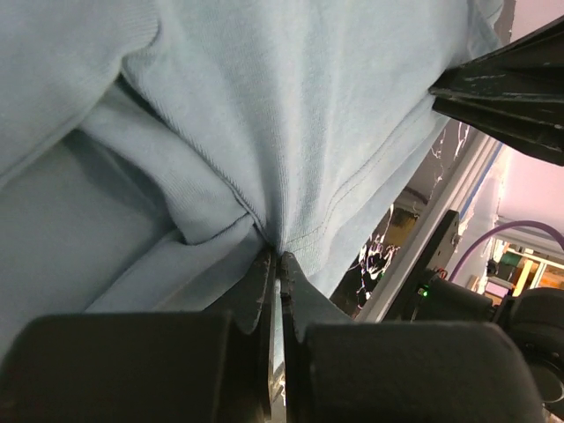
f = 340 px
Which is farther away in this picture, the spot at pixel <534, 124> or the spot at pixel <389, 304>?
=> spot at pixel <389, 304>
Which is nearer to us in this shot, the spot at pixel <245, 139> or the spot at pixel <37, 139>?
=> spot at pixel <37, 139>
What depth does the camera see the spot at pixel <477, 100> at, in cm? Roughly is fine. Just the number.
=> 20
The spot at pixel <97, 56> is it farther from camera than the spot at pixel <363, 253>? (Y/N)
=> N.
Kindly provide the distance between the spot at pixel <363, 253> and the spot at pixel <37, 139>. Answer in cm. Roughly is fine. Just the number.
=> 20
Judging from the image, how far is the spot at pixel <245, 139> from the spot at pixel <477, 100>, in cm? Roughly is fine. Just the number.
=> 16
